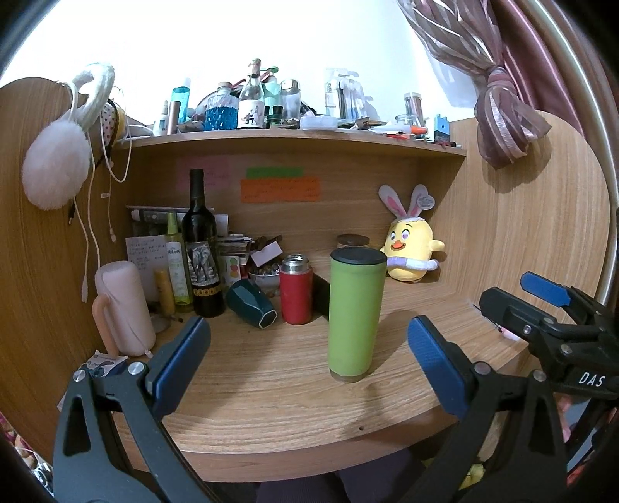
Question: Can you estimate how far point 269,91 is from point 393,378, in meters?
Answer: ~0.620 m

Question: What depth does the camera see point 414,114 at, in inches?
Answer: ~21.8 in

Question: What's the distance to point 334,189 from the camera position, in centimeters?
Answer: ~64.1 cm

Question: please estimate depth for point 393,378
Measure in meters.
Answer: ~0.294 m

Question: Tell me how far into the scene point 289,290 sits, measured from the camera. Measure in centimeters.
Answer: ~42.2 cm

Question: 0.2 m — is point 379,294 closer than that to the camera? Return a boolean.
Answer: false

